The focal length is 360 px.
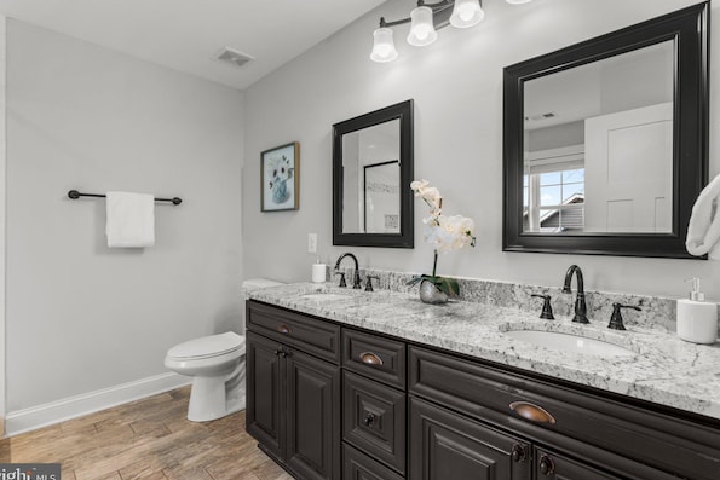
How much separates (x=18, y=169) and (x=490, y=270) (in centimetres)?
272

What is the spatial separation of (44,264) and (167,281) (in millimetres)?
726

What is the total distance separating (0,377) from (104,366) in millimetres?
505

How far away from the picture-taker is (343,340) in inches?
56.1

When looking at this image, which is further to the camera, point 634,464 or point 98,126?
point 98,126

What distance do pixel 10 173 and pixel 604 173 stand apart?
10.0 ft

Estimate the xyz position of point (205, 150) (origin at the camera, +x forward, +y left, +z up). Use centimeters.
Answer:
(297, 126, 73)

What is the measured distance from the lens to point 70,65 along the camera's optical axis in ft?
7.72

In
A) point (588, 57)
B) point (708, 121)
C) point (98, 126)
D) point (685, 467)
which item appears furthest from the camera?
point (98, 126)

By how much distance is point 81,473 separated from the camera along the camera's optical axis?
1.81 meters

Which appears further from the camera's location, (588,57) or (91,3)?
(91,3)

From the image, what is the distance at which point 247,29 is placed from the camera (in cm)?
225

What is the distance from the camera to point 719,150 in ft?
3.52

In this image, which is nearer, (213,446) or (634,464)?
(634,464)

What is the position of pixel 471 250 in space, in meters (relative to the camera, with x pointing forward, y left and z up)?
(1.65, -0.51, -0.05)

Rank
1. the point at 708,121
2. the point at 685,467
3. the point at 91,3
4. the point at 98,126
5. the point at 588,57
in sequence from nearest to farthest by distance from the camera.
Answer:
1. the point at 685,467
2. the point at 708,121
3. the point at 588,57
4. the point at 91,3
5. the point at 98,126

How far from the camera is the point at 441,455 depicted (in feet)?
3.60

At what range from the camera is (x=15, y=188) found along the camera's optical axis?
2.17 m

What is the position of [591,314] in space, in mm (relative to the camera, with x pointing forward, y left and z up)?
(1279, -814, -263)

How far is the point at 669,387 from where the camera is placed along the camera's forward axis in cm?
72

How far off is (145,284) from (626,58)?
302 cm

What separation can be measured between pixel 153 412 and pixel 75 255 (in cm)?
114

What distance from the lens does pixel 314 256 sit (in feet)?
8.16
